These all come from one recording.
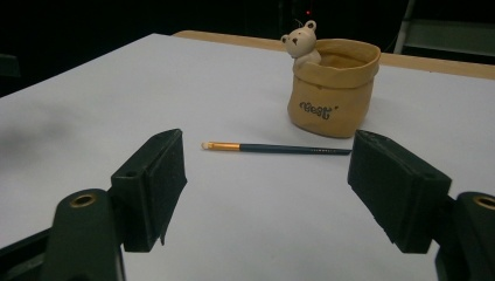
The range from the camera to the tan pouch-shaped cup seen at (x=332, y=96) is 0.230 m.
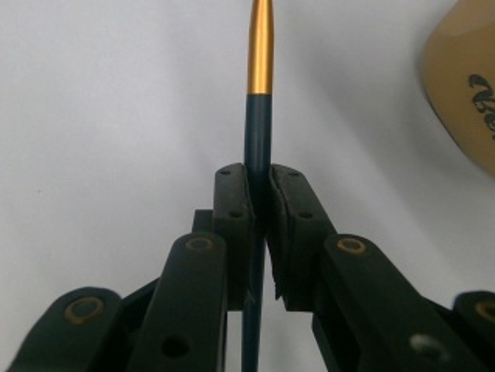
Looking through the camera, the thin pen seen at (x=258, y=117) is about 0.083 m away.
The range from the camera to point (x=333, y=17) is 0.145 m.
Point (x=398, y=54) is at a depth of 0.145 m.
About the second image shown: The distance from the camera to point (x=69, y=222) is 0.148 m.
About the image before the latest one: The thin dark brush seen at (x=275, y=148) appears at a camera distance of 0.255 m.
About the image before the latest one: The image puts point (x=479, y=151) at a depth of 0.225 m.
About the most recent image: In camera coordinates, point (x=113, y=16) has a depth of 0.147 m.
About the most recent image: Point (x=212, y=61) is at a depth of 0.146 m.
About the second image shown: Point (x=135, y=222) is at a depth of 0.148 m.
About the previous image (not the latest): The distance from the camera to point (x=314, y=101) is 0.242 m.
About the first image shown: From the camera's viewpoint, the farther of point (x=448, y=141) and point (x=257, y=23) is point (x=257, y=23).
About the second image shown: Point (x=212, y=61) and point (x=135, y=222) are 0.079 m apart.
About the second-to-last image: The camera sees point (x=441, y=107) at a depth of 0.280 m.
